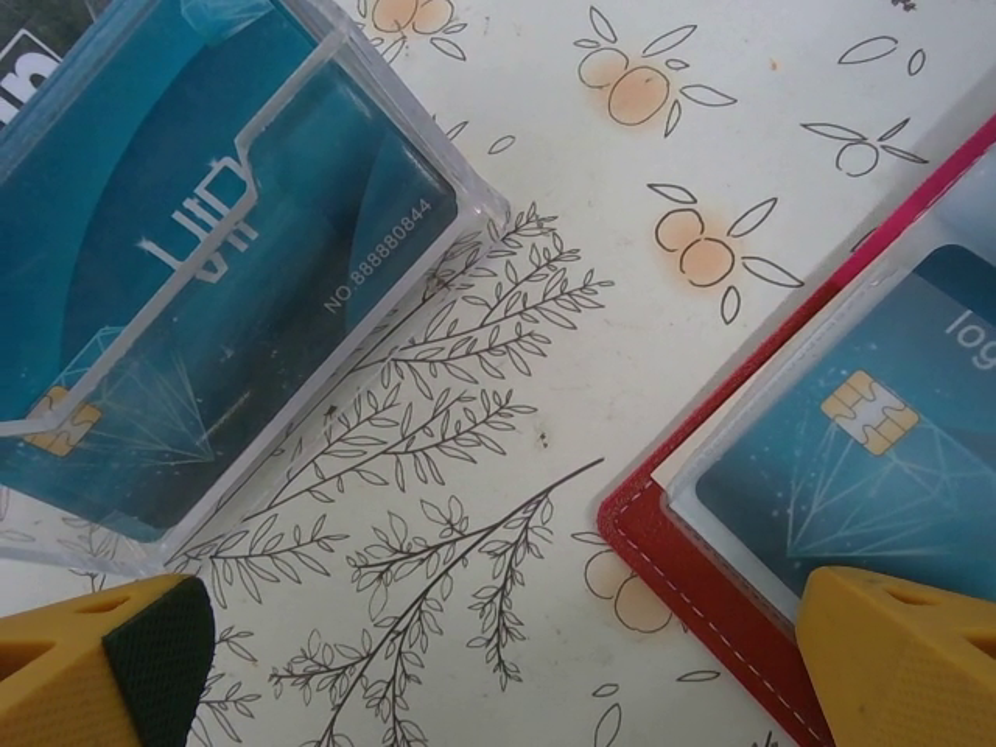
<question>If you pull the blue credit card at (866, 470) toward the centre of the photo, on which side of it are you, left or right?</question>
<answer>Left</answer>
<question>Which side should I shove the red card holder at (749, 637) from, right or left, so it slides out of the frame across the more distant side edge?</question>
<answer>Right</answer>
